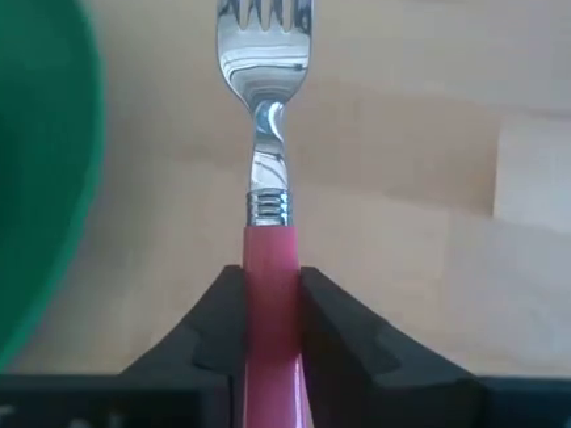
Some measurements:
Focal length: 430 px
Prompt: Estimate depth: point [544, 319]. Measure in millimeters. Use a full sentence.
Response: From where the picture was taken, point [544, 319] is about 163 mm away.

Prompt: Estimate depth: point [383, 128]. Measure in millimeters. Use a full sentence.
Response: From where the picture was taken, point [383, 128] is about 182 mm away.

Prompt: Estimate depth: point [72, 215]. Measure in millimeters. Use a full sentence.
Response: From where the picture was taken, point [72, 215] is about 142 mm away.

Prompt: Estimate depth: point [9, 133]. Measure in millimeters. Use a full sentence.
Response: From where the picture was taken, point [9, 133] is about 159 mm away.

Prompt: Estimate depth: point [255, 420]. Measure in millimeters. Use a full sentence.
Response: From where the picture was taken, point [255, 420] is about 95 mm away.

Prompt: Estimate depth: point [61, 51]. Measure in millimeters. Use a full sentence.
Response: From where the picture was taken, point [61, 51] is about 161 mm away.

